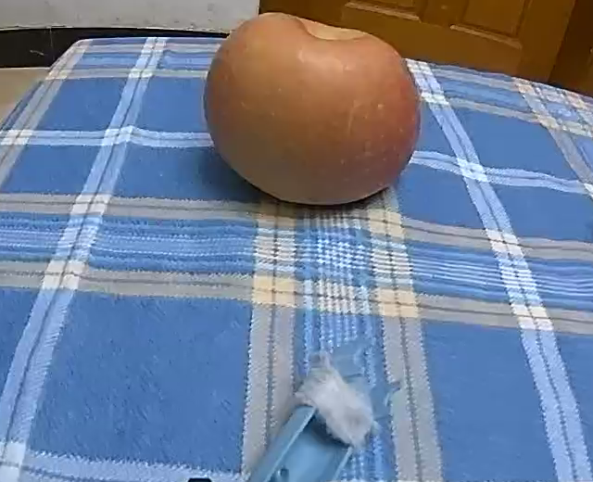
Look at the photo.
1. camera distance: point (196, 343) less than point (396, 105)? Return a boolean.
True
2. Can you tell if point (357, 212) is more than 30 centimeters away from the camera? Return a boolean.
False
3. Which one's further back, point (250, 320) or point (22, 389)?
point (250, 320)
